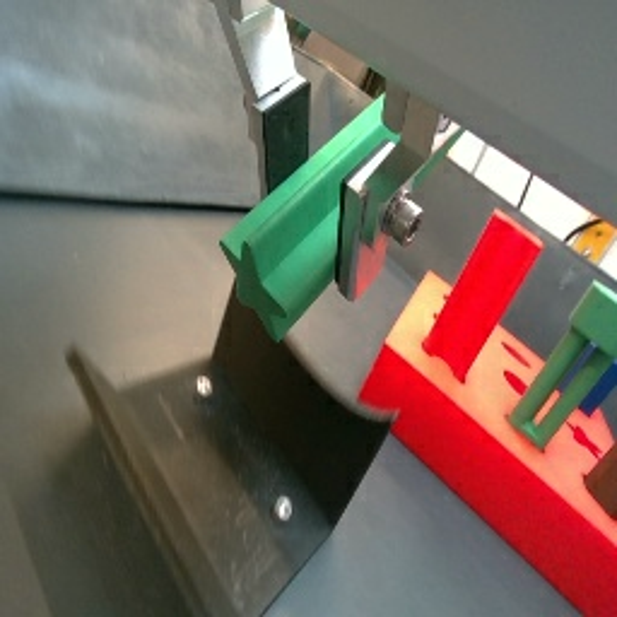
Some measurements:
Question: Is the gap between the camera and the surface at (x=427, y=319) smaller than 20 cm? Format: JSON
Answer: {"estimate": false}

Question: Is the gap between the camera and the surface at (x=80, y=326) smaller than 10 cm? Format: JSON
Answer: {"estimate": false}

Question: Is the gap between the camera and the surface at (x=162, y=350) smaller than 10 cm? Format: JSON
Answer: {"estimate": false}

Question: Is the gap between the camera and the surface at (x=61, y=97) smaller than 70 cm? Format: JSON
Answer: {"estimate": true}

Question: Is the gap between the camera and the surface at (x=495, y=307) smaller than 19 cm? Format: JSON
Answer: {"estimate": false}

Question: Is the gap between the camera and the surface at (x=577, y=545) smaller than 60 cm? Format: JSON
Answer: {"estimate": true}

